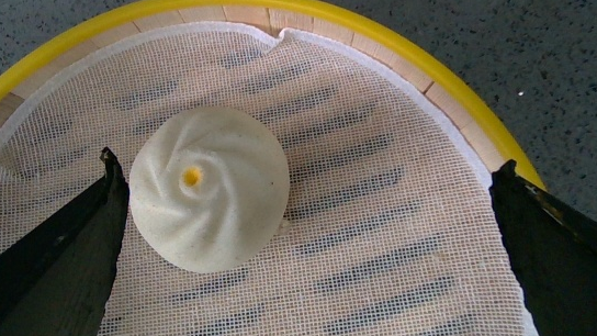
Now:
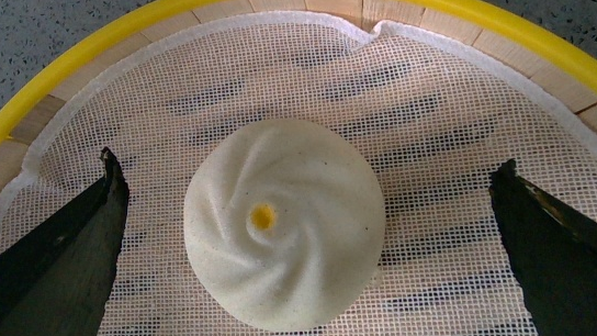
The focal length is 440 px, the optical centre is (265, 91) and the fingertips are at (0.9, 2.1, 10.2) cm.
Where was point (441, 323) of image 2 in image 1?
[336, 259]
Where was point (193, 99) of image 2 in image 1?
[136, 96]
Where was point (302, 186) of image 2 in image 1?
[222, 152]
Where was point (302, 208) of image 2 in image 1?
[221, 168]
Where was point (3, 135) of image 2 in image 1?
out of view
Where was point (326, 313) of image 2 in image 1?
[243, 250]
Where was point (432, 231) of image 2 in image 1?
[329, 190]
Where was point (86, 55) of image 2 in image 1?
[42, 59]
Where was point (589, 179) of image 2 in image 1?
[437, 142]
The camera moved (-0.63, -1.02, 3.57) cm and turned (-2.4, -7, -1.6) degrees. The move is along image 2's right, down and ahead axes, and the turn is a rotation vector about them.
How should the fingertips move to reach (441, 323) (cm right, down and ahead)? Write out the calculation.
Match in image 1: (336, 259)
Lens distortion: small
With the camera's turn undone = (336, 259) rotated by (2.4, 7, 1.6) degrees = (386, 245)
Shift in y = 245 − 323 = -78 px
Pixels from centre = 245 − 91 = 154 px
Depth = (focal length × move down − pixels from centre × move ahead) ÷ shift = (440 × (-1.02) − 154 × 3.57) ÷ (-78) = (-448.8 − 549.78) ÷ (-78) = -998.58 ÷ (-78) = 12.8 cm
Right of the camera = (x − centre x) × depth ÷ focal length = (441 − 265) × 12.8 ÷ 440 = 5.1 cm
Down from the camera = (y − centre y) × depth ÷ focal length = (323 − 91) × 12.8 ÷ 440 = 6.7 cm
Offset = (right, down, depth) − fingertips = (5.1, 6.7, 12.8) − (0.9, 2.1, 10.2) = (4.2, 4.6, 2.6) cm
Between the fingers? no
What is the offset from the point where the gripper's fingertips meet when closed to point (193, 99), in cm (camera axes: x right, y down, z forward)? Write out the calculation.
Match in image 1: (136, 96)
Lens distortion: small
With the camera's turn undone = (136, 96) rotated by (2.4, 7, 1.6) degrees = (193, 75)
Shift in y = 75 − 99 = -24 px
Pixels from centre = 75 − 91 = -16 px
Depth = (focal length × move down − pixels from centre × move ahead) ÷ shift = (440 × (-1.02) − (-16) × 3.57) ÷ (-24) = (-448.8 − (-57.12)) ÷ (-24) = -391.68 ÷ (-24) = 16.3 cm
Right of the camera = (x − centre x) × depth ÷ focal length = (193 − 265) × 16.3 ÷ 440 = -2.7 cm
Down from the camera = (y − centre y) × depth ÷ focal length = (99 − 91) × 16.3 ÷ 440 = 0.3 cm
Offset = (right, down, depth) − fingertips = (-2.7, 0.3, 16.3) − (0.9, 2.1, 10.2) = (-3.6, -1.8, 6.1) cm
Between the fingers? no
